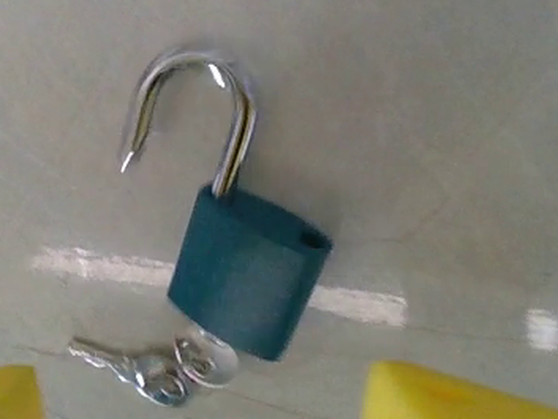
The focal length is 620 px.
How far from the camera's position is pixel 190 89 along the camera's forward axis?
0.354 feet

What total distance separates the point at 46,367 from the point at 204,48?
9.0cm

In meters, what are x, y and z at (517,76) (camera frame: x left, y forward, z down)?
(-0.035, 0.096, -0.020)

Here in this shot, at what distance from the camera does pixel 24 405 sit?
3.31 inches

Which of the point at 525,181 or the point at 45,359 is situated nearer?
the point at 525,181

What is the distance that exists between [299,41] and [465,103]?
0.090 feet

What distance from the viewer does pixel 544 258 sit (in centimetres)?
10.8

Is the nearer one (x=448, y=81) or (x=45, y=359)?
(x=448, y=81)

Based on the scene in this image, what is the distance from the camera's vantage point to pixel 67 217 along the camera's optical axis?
12.6cm

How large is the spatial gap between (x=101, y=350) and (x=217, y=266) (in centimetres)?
4.7

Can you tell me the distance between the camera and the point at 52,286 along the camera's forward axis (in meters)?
0.135

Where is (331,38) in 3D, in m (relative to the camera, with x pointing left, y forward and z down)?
(-0.008, 0.099, -0.027)

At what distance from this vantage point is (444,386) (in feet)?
0.284

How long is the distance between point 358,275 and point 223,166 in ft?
0.104

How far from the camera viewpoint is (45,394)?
0.495ft

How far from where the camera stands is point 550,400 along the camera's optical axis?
0.119 m

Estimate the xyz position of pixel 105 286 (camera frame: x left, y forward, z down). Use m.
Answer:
(0.037, 0.131, 0.017)

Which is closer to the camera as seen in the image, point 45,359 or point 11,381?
point 11,381

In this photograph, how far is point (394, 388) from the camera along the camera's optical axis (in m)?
0.084

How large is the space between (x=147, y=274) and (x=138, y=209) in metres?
0.015
